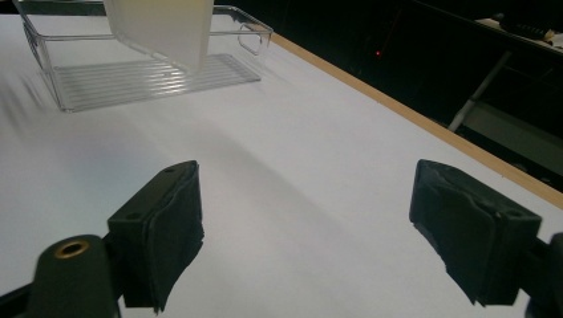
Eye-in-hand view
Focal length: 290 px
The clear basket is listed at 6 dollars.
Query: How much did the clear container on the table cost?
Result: I can't tell its cost from the photo.
Query: Pick the farther one: point (112, 203) or the tray at (145, 73).
Result: The tray at (145, 73) is further away.
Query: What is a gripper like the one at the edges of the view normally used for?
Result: It is normally used for grasping and holding objects so they can be moved.
Query: Point (436, 233) — depth (centimetres)?
Result: Point (436, 233) sits about 8.4 cm away.
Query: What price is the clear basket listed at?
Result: 6 dollars
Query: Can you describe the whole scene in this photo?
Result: Two dark gripper fingers reach over a white tabletop with a light wood-coloured edge. A clear tray or basket sits near the back left, with a pale, translucent item in front of or above it. The area beyond the table is mostly dark.
